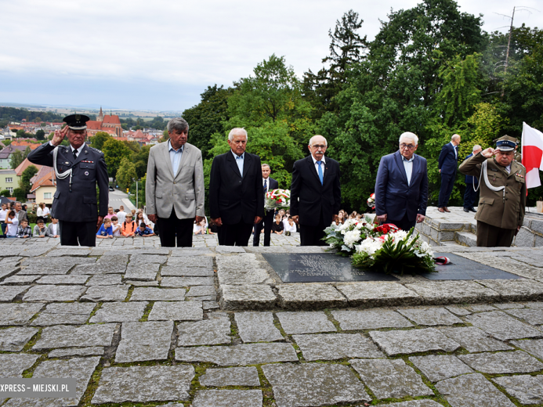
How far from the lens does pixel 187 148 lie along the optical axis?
5632 mm

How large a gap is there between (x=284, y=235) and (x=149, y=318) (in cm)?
1090

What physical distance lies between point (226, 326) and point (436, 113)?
23967 mm

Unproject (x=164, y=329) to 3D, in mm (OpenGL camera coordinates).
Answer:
(-714, -843, -2950)

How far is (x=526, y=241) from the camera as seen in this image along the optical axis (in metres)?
8.63

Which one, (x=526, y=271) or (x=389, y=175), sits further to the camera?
(x=389, y=175)

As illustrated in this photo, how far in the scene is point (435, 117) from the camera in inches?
946

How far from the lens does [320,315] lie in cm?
333

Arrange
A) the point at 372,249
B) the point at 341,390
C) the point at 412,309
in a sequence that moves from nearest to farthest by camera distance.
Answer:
the point at 341,390 < the point at 412,309 < the point at 372,249

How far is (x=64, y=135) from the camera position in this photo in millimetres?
5536

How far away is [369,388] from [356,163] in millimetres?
23428

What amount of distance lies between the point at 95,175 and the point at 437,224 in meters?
7.03

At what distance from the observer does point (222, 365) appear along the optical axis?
252cm

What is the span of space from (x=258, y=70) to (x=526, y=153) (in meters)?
25.3

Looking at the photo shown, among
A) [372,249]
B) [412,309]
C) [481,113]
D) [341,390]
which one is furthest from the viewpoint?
[481,113]

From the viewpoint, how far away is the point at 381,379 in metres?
2.41

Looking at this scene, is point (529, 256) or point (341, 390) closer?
point (341, 390)

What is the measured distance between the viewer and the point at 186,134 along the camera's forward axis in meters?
5.56

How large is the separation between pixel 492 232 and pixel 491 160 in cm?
107

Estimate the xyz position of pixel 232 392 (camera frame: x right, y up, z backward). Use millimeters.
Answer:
(-198, -961, -2239)

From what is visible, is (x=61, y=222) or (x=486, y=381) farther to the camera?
(x=61, y=222)

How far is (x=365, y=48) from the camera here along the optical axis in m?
35.0

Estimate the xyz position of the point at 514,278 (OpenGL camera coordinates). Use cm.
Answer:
(244, -75, -434)
